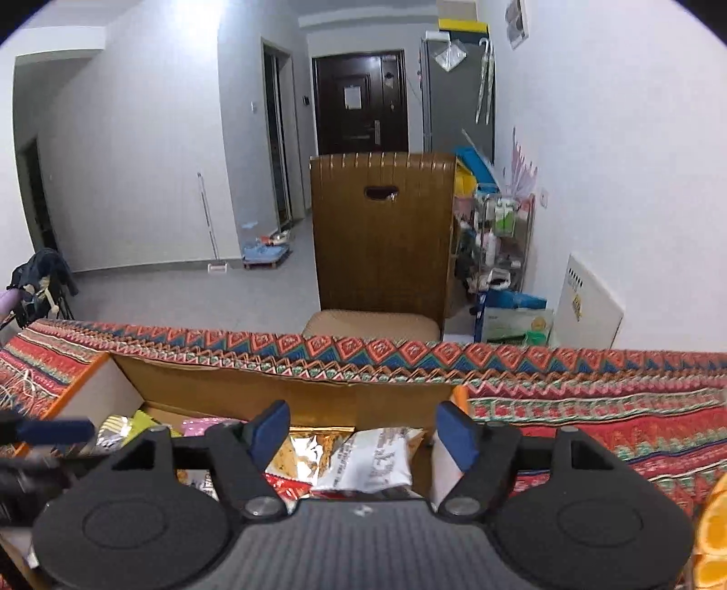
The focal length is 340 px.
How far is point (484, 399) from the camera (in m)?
0.291
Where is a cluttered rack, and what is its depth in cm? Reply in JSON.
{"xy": [500, 236], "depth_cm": 147.9}
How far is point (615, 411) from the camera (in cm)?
25.3
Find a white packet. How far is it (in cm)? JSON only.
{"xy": [377, 463], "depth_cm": 19.8}
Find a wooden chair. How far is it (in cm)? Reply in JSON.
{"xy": [384, 245], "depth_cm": 88.0}
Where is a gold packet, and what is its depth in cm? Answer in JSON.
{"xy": [309, 449], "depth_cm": 23.5}
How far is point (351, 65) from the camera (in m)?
3.274
